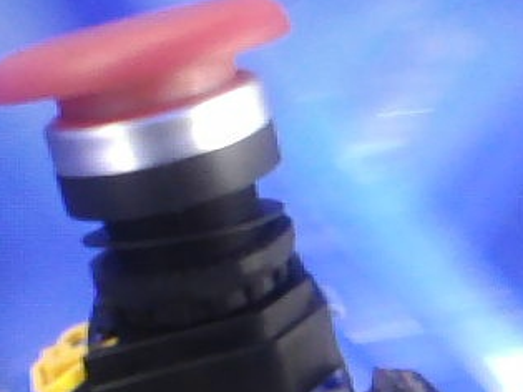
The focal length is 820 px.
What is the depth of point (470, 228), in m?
0.472
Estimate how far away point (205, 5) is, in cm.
9.9
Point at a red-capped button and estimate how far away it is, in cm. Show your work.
Position in the image: (143, 65)
Endpoints: (127, 18), (151, 113)
Size in pixels = sqrt((151 - 127)^2 + (113 - 18)^2) = 98 px
Real size: about 1.2 cm
Depth = focal length * real size / size in pixels = 820 * 1.2 / 98 = 10.0 cm
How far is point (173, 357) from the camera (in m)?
0.102
